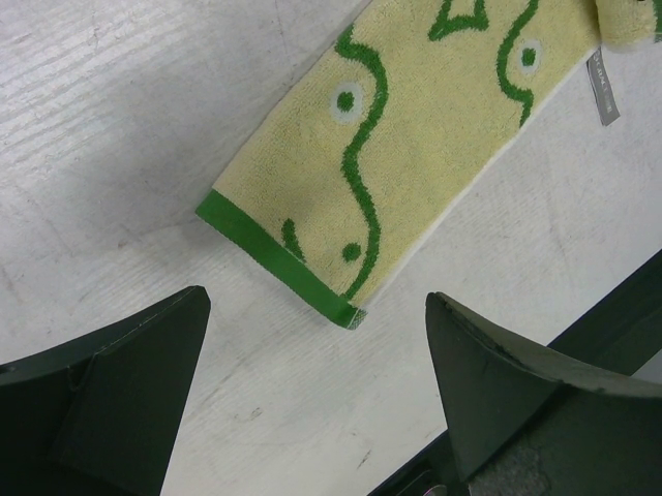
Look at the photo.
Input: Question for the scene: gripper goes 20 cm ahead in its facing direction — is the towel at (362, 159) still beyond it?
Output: no
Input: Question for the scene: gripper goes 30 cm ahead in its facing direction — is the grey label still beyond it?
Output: no
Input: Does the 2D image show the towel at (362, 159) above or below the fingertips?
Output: above
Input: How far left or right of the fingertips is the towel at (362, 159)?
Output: right: 2.2 cm
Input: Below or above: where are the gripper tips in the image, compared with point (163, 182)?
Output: below
